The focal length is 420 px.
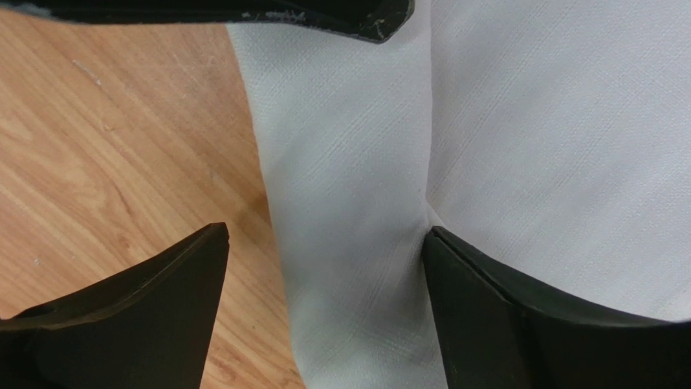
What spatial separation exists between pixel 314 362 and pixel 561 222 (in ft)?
0.346

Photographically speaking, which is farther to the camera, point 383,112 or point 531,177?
point 531,177

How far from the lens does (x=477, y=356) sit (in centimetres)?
9.9

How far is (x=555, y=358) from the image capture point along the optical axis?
0.065 metres

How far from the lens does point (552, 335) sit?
2.60 inches

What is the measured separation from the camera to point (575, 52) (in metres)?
0.142

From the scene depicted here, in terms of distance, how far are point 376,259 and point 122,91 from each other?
0.359 feet

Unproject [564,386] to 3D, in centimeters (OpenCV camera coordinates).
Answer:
(3.3, 2.9, 6.4)

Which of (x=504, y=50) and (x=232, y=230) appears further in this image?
(x=232, y=230)

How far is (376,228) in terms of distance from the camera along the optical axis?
0.140 m

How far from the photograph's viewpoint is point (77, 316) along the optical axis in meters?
0.071

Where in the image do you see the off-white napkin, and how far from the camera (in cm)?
[548,103], 14.7 cm

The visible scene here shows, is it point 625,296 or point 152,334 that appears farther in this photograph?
point 625,296

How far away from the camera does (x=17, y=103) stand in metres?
0.149

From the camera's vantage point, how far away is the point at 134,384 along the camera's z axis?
0.079m

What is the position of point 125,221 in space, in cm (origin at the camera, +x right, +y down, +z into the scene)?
(-8.8, 1.1, 16.3)

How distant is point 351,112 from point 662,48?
4.19 inches

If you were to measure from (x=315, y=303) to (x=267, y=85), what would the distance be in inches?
2.96
